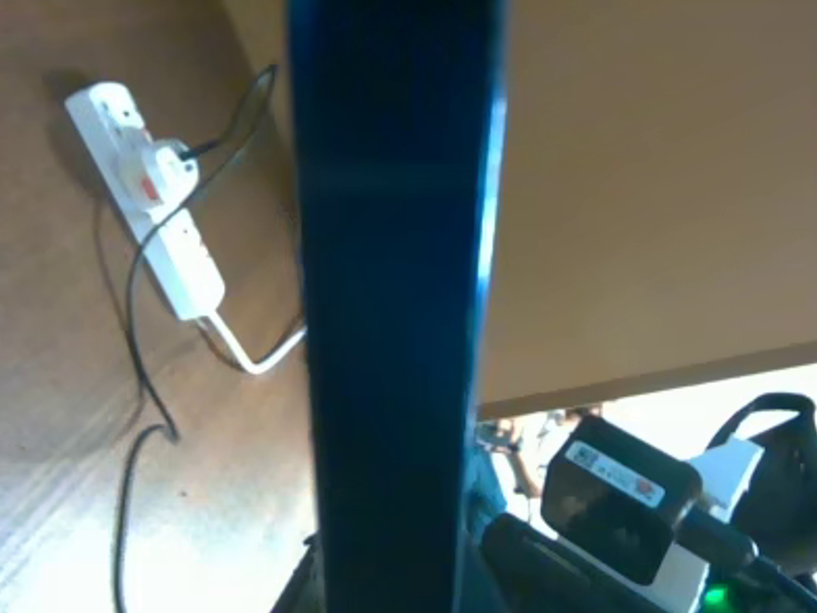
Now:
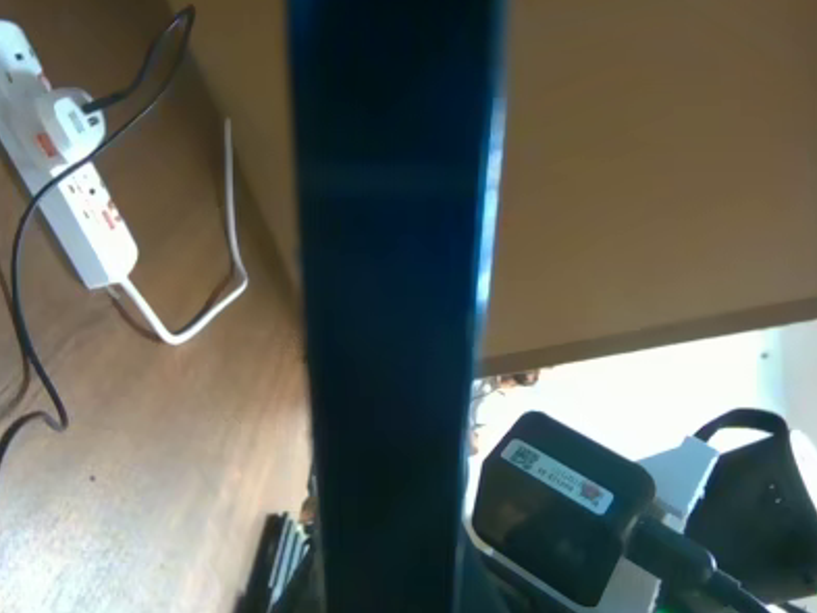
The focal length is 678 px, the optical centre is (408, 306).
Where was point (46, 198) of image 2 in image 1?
[147, 238]
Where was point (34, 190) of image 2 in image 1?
[136, 230]
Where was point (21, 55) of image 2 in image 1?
[128, 111]
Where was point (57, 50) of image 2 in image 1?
[157, 106]
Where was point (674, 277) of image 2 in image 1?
[739, 308]
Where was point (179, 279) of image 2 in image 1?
[259, 314]
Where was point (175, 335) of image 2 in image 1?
[255, 365]
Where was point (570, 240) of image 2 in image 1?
[632, 273]
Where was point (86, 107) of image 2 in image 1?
[182, 155]
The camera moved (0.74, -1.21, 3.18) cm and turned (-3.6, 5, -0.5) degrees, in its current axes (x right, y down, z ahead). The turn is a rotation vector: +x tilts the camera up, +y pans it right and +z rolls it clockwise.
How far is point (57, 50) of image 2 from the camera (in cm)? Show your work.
In image 1: (157, 106)
Lens distortion: small
With the camera's turn undone = (157, 106) rotated by (3.6, -5, 0.5) degrees = (83, 48)
Shift in x = 83 - 57 = 26 px
Pixels from centre = 83 - 408 = -325 px
Depth = (focal length * move right - pixels from centre * move ahead) / shift = (678 * 0.74 - (-325) * 3.18) / 26 = (501.72 - (-1033.5)) / 26 = 1535.22 / 26 = 59.0 cm
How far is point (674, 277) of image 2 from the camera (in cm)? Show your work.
In image 1: (739, 308)
Lens distortion: small
With the camera's turn undone = (739, 308) rotated by (3.6, -5, 0.5) degrees = (669, 269)
Shift in y = 269 - 277 = -8 px, too small to triangulate
Depth by eye: about 94.0 cm
